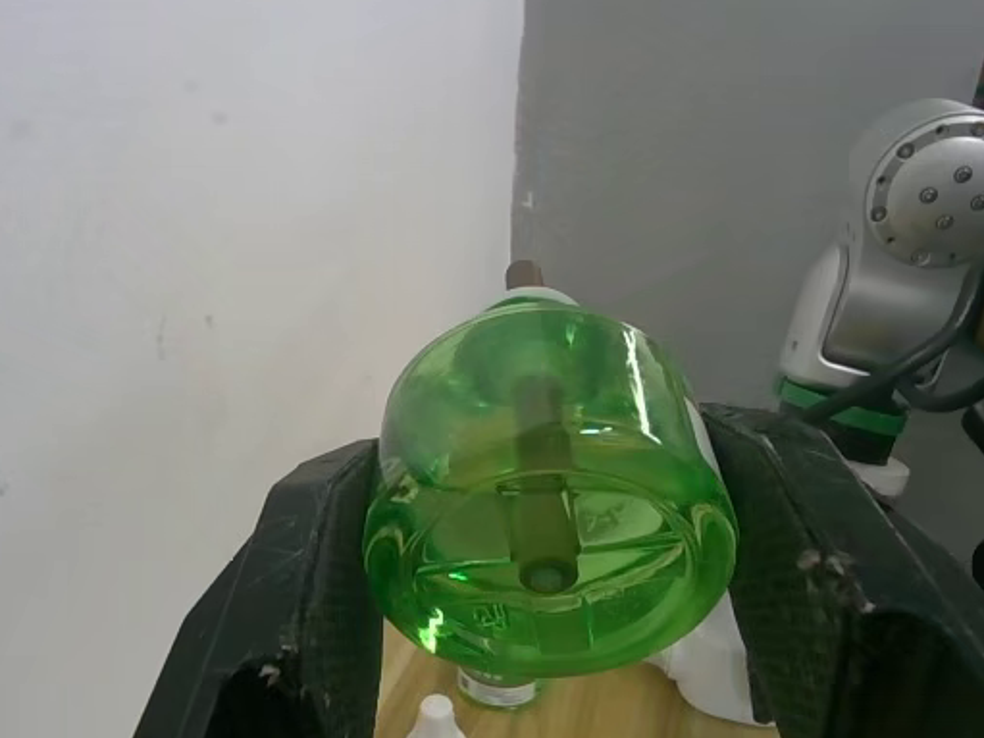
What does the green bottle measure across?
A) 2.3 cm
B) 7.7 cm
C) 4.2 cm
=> C)
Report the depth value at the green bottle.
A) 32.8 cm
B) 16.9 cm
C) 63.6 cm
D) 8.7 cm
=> D)
